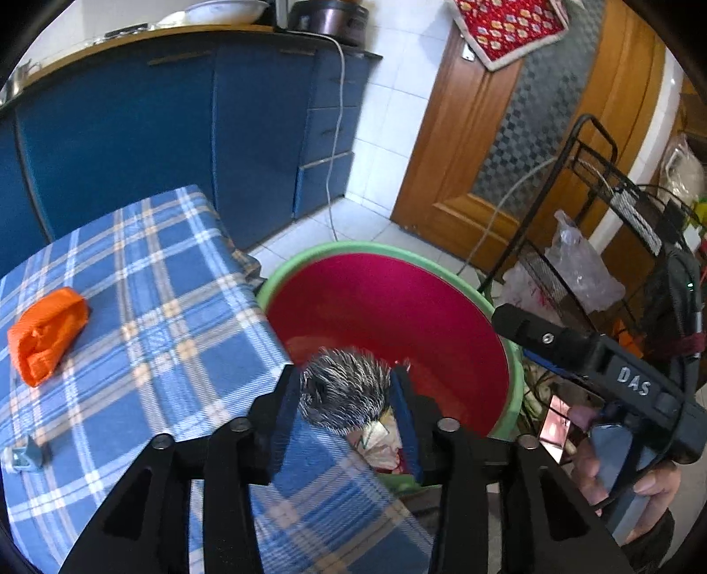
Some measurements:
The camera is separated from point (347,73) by 77 cm.
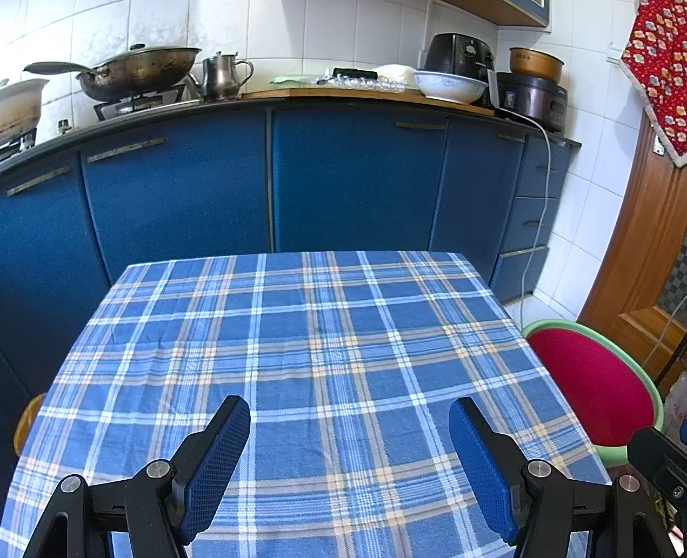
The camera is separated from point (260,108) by 57 cm.
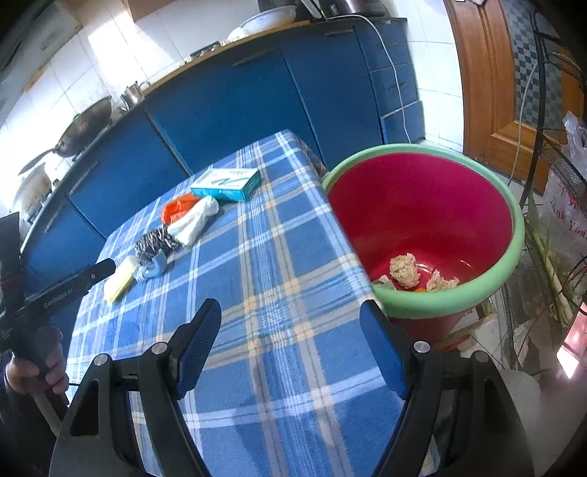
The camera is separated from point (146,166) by 56 cm.
